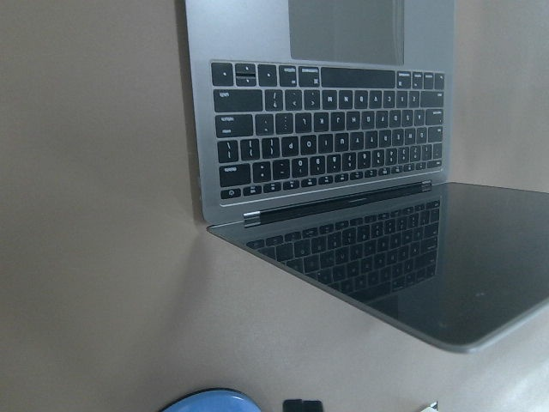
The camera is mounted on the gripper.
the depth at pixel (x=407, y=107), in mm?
403 mm
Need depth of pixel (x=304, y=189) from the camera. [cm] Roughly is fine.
34 cm
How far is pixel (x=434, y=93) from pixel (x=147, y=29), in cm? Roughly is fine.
30 cm
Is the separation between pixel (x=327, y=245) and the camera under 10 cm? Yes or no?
No
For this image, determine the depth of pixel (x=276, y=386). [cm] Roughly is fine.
37 cm
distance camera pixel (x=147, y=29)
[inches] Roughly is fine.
10 in
